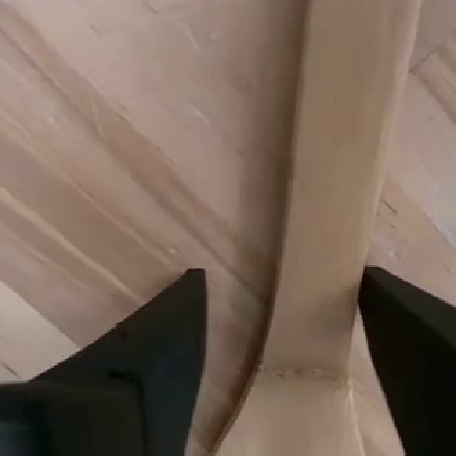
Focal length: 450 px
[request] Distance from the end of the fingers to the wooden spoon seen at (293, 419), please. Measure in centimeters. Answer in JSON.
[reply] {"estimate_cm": 3.2}
